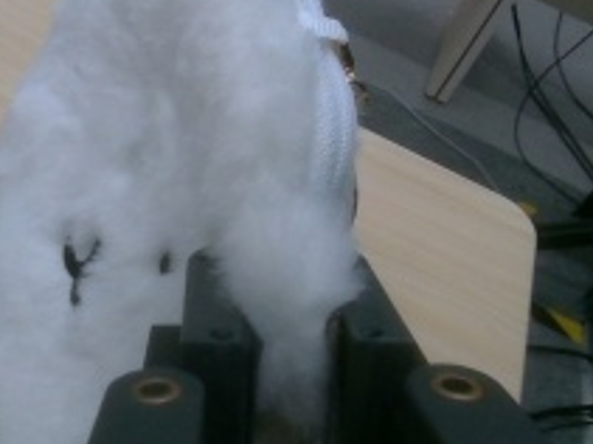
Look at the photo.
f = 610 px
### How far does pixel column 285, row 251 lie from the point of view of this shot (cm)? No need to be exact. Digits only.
9

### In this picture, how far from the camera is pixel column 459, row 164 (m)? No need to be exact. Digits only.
1.53

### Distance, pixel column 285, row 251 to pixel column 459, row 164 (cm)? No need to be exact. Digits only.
150

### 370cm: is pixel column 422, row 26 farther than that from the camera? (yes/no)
no

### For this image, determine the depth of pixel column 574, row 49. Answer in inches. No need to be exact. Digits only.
77

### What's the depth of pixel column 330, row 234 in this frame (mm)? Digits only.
91

